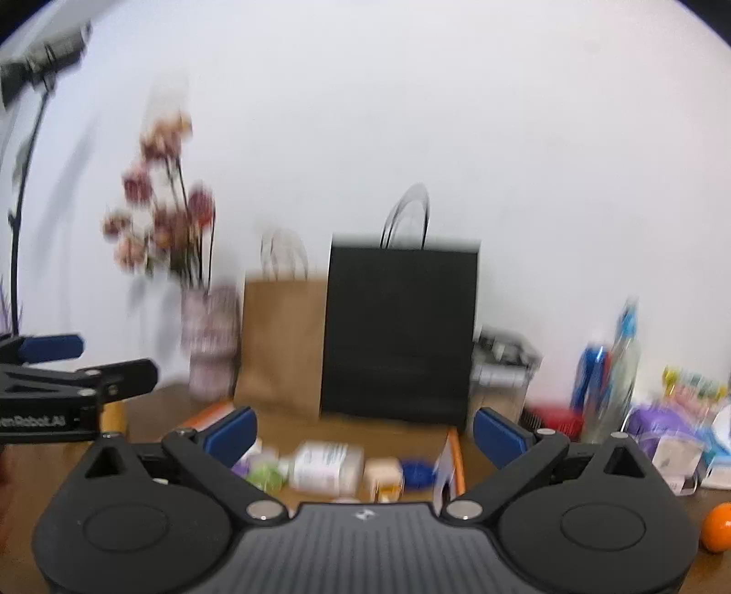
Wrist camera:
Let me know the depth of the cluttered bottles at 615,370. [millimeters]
~540 mm

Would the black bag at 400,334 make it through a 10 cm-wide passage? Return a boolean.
false

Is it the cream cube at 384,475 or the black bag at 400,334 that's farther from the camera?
the black bag

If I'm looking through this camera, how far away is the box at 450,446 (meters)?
~0.403 m

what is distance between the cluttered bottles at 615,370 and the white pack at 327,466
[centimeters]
~56.9 cm

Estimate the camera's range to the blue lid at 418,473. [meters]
~0.408 m

